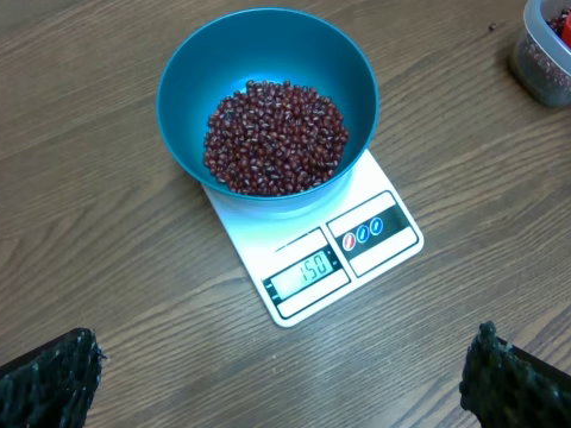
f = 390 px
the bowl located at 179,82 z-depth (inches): 12.3
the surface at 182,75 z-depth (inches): 12.4
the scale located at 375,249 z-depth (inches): 13.5
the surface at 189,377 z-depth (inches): 12.8
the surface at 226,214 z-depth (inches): 13.6
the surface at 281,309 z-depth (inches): 12.8
